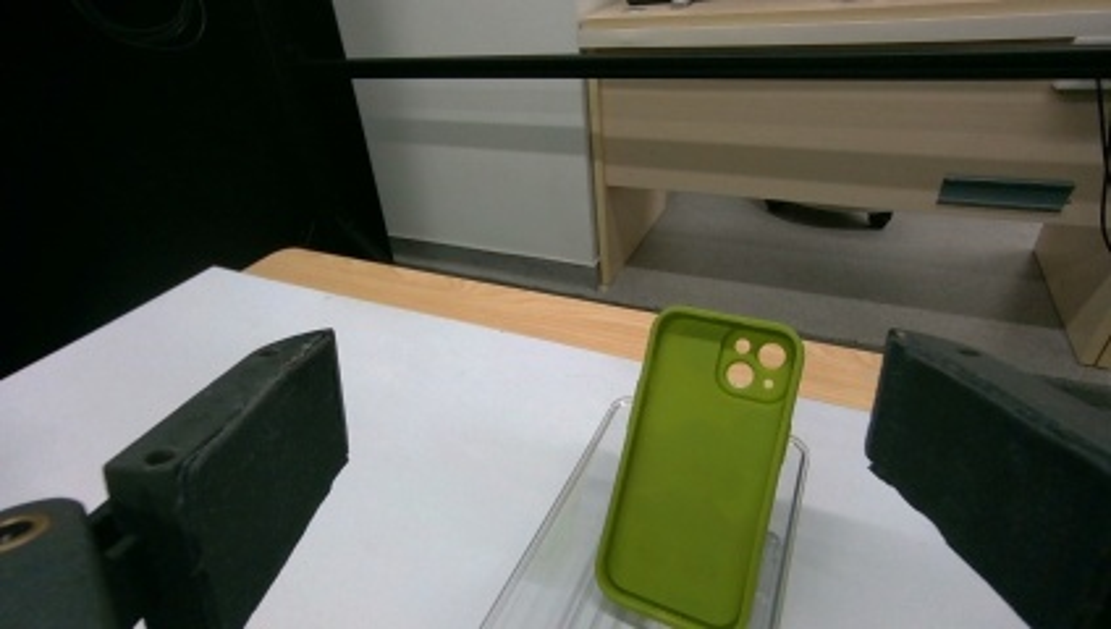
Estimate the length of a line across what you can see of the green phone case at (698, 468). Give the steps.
True span ~ 7.3 cm
Edges: (625, 452), (773, 485)
Span in pixels = sqrt((773 - 625)**2 + (485 - 452)**2) = 152 px
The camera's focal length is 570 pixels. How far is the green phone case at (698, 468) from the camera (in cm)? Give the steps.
Depth = focal length * true span / span in pixels = 570 * 7.3 / 152 = 27.4 cm
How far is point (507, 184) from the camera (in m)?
1.65
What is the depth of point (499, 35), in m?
1.41
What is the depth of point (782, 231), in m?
1.92
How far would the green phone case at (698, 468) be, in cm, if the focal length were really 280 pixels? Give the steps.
Depth = focal length * true span / span in pixels = 280 * 7.3 / 152 = 13.4 cm
